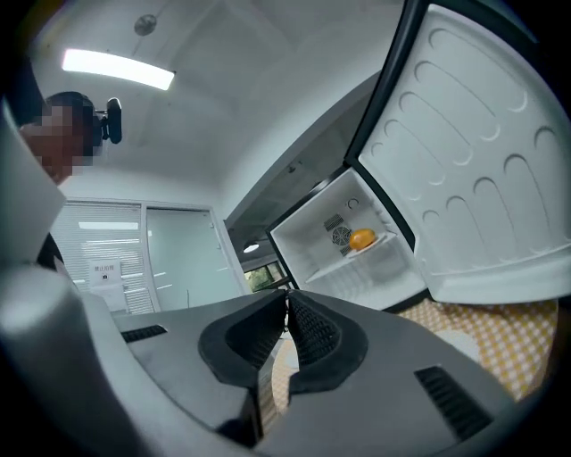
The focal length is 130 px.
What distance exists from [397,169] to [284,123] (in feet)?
5.459

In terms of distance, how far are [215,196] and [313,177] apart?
2577 mm

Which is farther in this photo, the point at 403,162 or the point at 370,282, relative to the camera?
the point at 370,282

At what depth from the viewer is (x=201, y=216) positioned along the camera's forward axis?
1.767m

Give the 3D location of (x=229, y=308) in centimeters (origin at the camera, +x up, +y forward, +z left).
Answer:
(-5.0, 7.2, 3.4)

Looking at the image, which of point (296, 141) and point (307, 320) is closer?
point (307, 320)

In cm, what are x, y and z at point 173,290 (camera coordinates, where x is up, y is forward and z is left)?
(-64.8, 106.5, 114.0)

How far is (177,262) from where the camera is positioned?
1234 millimetres

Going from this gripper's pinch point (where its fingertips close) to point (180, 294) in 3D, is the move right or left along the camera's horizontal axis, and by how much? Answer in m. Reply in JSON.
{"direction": "left", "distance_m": 1.073}

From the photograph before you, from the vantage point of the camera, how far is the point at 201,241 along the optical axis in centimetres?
158.7

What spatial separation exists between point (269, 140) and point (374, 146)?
1.646m

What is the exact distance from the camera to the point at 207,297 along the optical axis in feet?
4.226

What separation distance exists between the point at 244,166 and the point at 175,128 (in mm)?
1422

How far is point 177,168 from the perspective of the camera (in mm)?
1784

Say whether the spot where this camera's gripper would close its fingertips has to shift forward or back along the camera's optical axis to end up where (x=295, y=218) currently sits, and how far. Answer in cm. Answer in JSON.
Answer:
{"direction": "forward", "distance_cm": 40.3}

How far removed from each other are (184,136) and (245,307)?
9.371 ft

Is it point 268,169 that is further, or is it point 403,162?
point 268,169

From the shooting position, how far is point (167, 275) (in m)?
1.089

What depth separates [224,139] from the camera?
207.8cm

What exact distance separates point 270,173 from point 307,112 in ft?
2.758

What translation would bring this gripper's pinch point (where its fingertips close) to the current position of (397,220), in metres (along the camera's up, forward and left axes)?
(0.068, 0.160, -0.273)

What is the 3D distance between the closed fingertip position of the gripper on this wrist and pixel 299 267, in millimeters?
445

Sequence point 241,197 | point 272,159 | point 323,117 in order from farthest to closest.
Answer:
point 241,197, point 272,159, point 323,117

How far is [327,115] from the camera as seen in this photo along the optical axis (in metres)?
1.140

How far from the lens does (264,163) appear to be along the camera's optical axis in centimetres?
158.0

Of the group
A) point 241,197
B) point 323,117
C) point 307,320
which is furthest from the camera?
point 241,197

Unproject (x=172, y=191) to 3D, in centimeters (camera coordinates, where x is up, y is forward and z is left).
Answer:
(50.7, 155.9, 160.7)
